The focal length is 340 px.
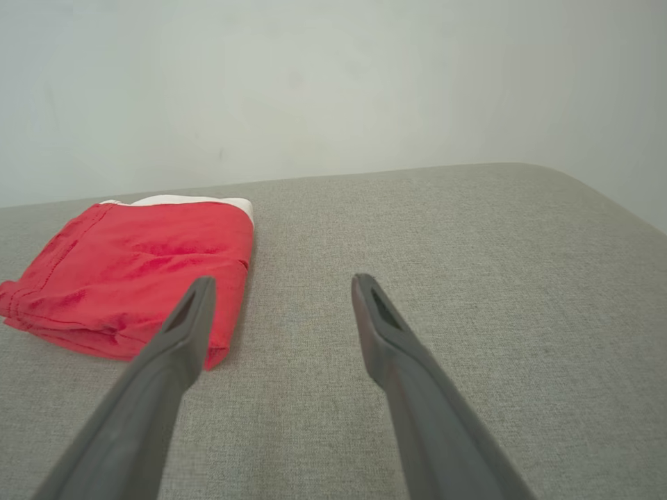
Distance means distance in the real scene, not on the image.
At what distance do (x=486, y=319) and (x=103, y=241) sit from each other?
280 mm

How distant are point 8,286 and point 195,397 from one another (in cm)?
13.8

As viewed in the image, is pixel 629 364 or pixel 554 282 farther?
pixel 554 282

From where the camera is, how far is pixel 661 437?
0.167 meters

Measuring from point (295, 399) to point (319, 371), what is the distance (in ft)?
0.072

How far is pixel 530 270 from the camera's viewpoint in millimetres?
267

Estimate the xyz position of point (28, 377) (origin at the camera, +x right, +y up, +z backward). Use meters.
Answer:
(-0.198, -0.082, -0.192)

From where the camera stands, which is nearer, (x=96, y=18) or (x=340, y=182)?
(x=340, y=182)

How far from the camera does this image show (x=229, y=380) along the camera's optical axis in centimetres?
19.2

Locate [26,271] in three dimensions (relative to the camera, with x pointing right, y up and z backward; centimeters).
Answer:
(-21.4, -1.4, -21.1)

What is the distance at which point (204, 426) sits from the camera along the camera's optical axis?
171mm

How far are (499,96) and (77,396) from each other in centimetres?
65.6

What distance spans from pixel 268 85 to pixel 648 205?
0.714 meters

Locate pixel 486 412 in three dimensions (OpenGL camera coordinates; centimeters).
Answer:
(8.0, -8.5, -17.9)

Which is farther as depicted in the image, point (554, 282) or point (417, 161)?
point (417, 161)

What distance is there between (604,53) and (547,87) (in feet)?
0.280

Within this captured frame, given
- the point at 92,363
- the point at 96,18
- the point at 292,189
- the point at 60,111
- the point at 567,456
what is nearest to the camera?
the point at 567,456

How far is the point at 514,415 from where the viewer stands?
0.177 meters

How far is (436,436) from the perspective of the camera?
0.201 ft

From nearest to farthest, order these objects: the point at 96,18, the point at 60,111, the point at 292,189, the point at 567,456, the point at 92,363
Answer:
the point at 567,456 → the point at 92,363 → the point at 292,189 → the point at 96,18 → the point at 60,111

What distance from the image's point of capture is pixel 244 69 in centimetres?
53.6

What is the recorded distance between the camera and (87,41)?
19.68 inches

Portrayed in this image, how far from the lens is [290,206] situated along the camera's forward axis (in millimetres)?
367
